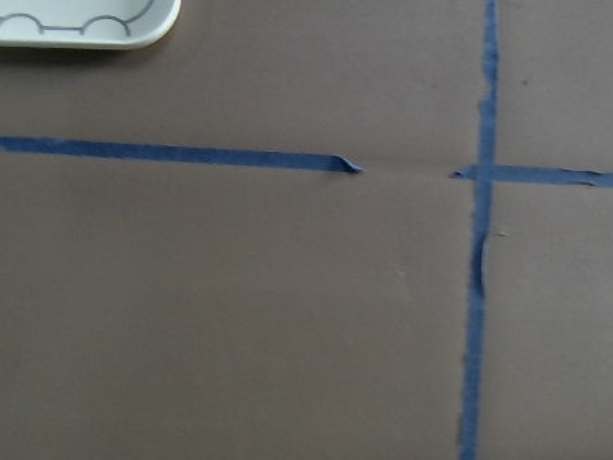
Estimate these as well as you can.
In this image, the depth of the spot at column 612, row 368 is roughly 363mm.
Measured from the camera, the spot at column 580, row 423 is 358mm away.
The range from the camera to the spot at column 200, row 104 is 393mm.
